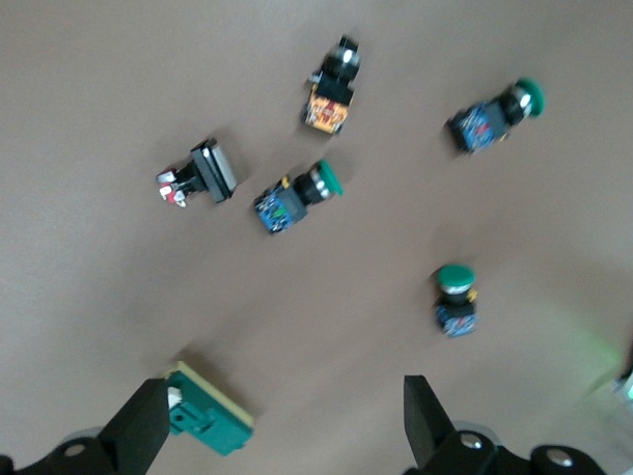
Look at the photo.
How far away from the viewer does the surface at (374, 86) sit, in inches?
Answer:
about 14.2 in
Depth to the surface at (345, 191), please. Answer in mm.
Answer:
about 393 mm
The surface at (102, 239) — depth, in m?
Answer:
about 0.370 m
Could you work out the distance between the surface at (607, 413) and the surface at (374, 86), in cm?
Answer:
about 58.6 cm
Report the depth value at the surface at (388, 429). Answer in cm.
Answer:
about 52.4 cm
